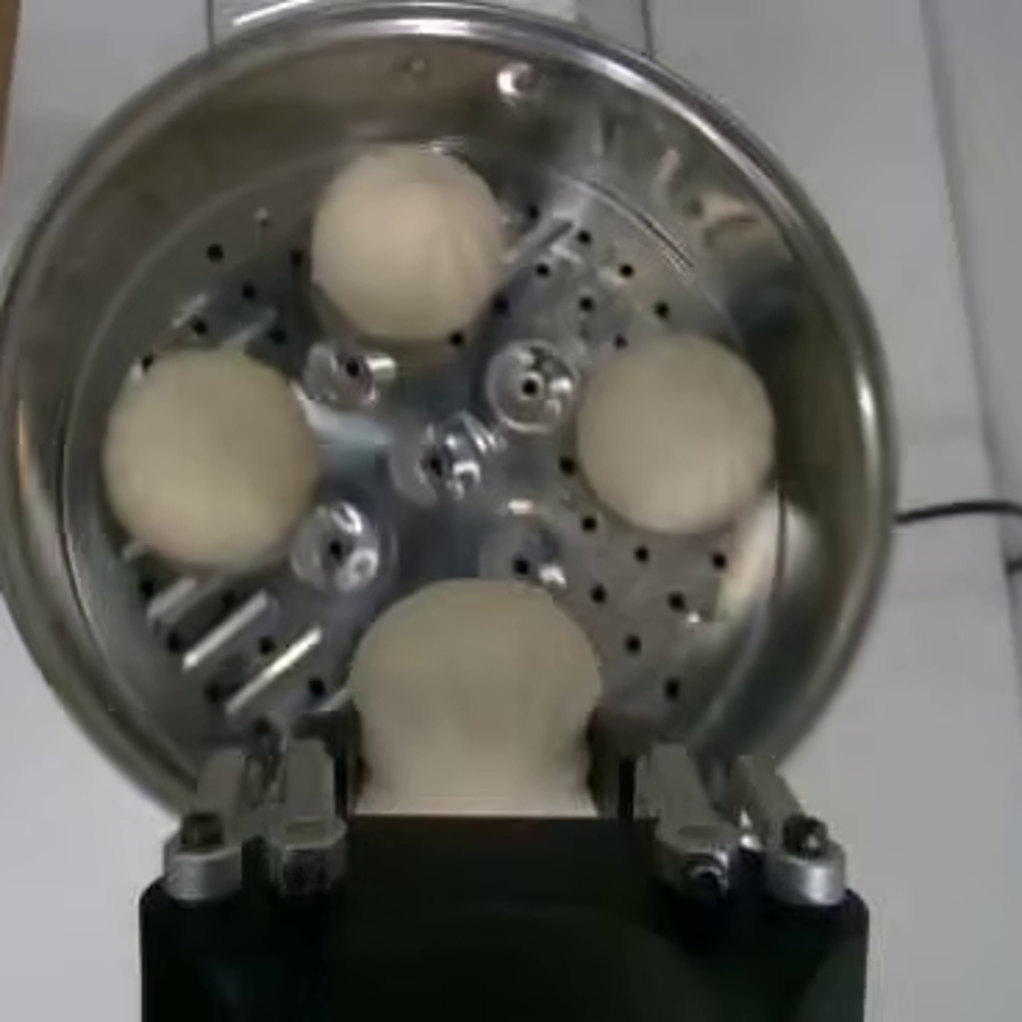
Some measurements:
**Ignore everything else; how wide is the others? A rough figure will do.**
73 mm

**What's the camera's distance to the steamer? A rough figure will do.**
294 mm

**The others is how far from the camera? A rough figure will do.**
306 mm

